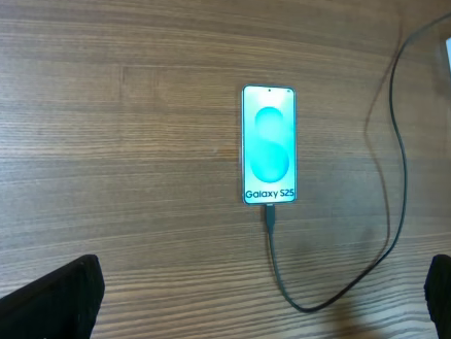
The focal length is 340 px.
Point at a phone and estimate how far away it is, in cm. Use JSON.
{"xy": [268, 101], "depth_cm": 41.9}
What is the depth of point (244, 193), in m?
0.41
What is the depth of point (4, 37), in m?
0.33
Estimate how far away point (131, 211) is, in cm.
36.6
